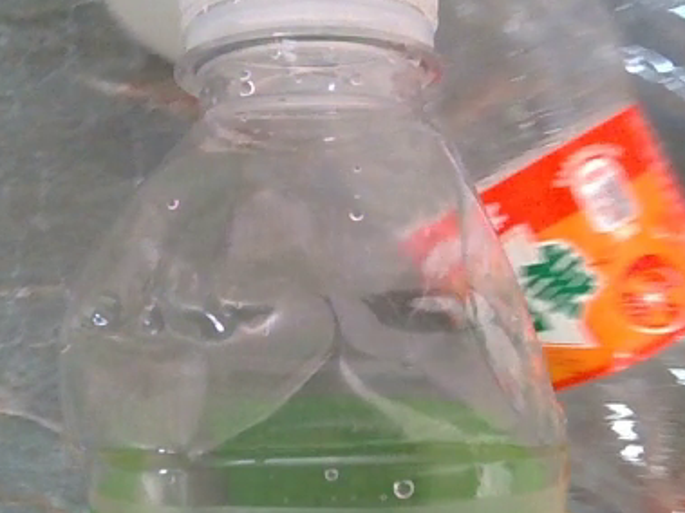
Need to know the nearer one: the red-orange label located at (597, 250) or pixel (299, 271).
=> That would be pixel (299, 271).
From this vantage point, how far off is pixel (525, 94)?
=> The camera is 13.2 cm from pixel (525, 94).
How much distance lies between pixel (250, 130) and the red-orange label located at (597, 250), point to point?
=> They're about 7.9 cm apart.
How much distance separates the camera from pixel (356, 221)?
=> Roughly 7.0 cm from the viewpoint.
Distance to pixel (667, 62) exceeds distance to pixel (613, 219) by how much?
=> About 3.7 cm further away.
